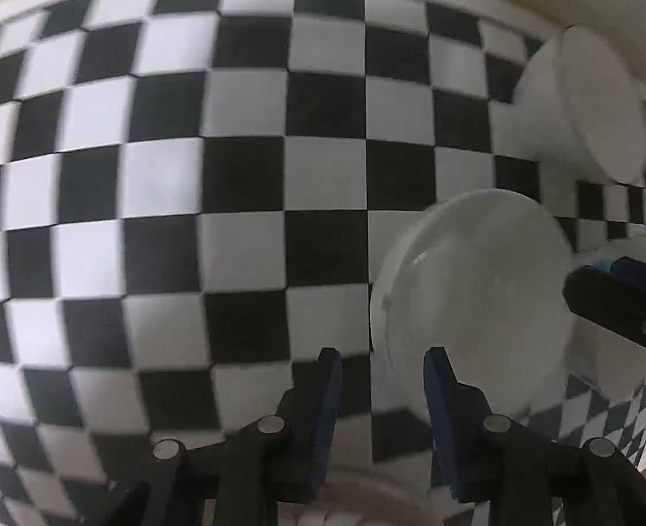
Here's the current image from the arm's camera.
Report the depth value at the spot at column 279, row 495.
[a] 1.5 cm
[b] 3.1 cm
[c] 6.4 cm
c

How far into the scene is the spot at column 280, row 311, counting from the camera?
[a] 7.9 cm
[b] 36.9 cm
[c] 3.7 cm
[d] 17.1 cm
d

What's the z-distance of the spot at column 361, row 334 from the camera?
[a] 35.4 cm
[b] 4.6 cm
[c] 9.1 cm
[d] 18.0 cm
d

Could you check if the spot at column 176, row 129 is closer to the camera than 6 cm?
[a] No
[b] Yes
a

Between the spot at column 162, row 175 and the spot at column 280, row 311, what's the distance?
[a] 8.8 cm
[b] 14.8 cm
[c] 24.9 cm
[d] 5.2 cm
a

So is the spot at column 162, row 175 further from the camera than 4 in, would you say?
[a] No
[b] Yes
b

